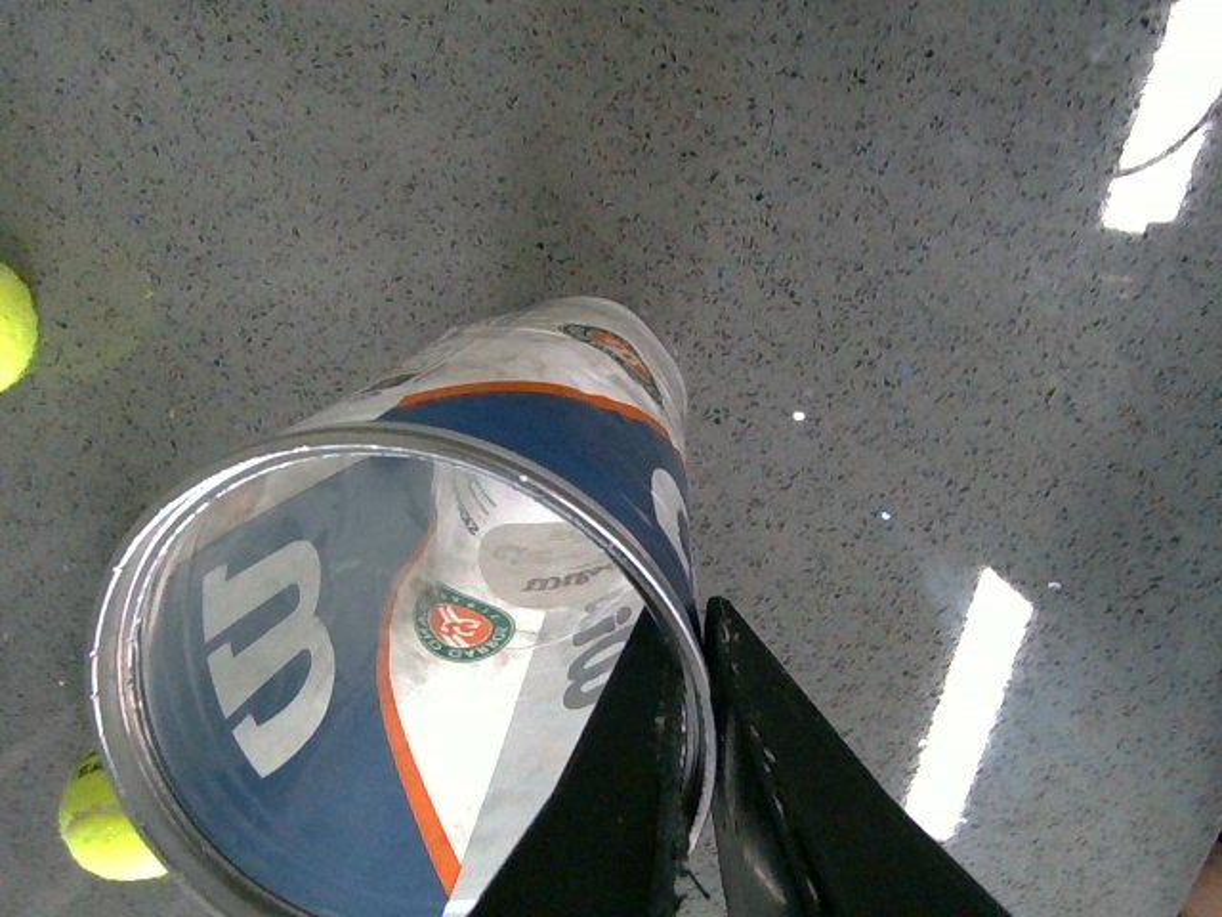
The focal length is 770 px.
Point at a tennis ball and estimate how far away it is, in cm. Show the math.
Location: (100, 835)
Opposite edges: (70, 780), (128, 879)
Size in the image = sqrt((128 - 70)**2 + (879 - 780)**2) = 115 px
Physical size ~ 5.0 cm
Depth = focal length * physical size / size in the image = 770 * 5.0 / 115 = 33.5 cm
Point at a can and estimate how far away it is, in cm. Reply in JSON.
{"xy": [340, 717], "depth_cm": 12.6}
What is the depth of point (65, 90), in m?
0.280
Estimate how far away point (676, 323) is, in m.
0.283
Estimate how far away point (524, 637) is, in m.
0.157
